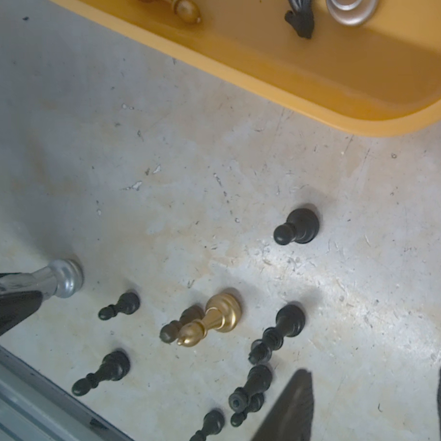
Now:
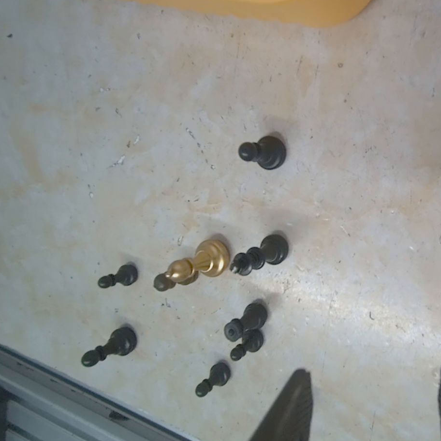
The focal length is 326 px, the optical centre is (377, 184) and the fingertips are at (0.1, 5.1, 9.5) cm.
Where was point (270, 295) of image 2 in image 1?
[278, 361]
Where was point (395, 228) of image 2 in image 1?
[421, 332]
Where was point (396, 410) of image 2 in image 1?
out of view
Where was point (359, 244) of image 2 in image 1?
[379, 338]
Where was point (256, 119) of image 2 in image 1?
[292, 186]
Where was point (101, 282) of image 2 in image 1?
[102, 313]
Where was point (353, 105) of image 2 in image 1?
[400, 200]
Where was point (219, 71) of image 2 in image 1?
[260, 124]
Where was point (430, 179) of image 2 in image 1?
out of view
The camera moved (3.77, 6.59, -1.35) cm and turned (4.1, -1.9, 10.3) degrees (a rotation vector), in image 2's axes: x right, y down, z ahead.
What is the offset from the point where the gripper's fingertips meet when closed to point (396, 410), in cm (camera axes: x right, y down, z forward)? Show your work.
Match in image 1: out of view, so can't triangulate
Depth by eye: about 21.6 cm
Right of the camera: about 1.3 cm
Down from the camera: about 14.0 cm
Offset = (right, down, depth) - fingertips = (1.3, 14.0, 21.6) - (0.1, 5.1, 9.5) = (1.2, 8.9, 12.1) cm
Would closing now pinch that exact spot? no
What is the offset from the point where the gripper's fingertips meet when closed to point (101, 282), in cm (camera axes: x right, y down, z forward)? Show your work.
Match in image 1: (102, 313)
Lens distortion: small
With the camera's turn undone = (102, 313) rotated by (-4.1, 1.9, -10.3) degrees = (140, 384)
Parallax in y = 384 - 282 = 102 px
Pixels from centre = 384 - 184 = 200 px
Depth = (focal length * move down - pixels from centre * move ahead) / parallax = (326 * 6.59 - 200 * (-1.35)) / 102 = (2148.34 - (-270)) / 102 = 2418.34 / 102 = 23.7 cm
Right of the camera: about -20.1 cm
Down from the camera: about 6.6 cm
Offset = (right, down, depth) - fingertips = (-20.1, 6.6, 23.7) - (0.1, 5.1, 9.5) = (-20.2, 1.5, 14.2) cm
Would closing now pinch that exact spot? no
